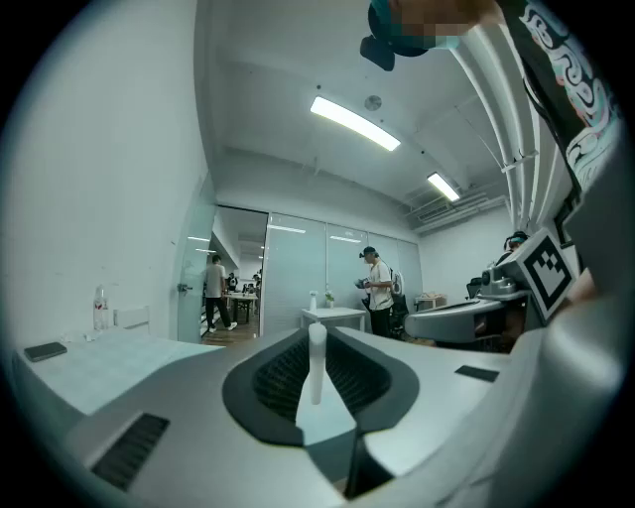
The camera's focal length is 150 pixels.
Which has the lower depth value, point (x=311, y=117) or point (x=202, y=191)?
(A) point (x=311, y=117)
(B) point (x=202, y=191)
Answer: B
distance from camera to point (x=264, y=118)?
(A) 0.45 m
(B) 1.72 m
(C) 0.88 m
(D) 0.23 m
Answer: B
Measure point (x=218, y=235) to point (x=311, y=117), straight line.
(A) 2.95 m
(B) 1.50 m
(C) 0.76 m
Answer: A
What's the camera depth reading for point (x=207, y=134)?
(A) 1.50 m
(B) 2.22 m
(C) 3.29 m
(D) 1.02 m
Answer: A
